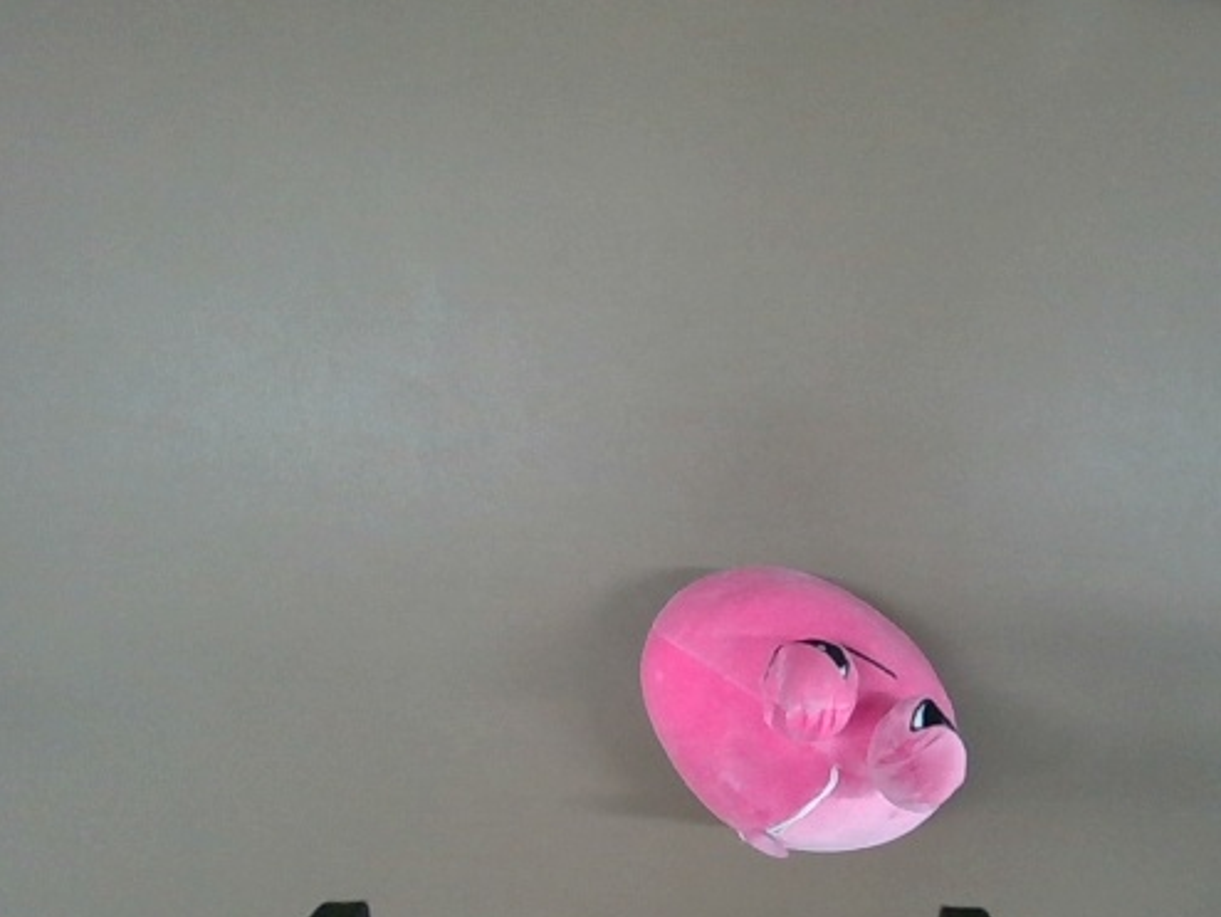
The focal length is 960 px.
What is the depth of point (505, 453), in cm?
59.8
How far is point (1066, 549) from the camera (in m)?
0.62
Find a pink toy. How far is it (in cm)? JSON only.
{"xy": [797, 745], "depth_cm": 46.1}
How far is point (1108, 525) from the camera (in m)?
0.62
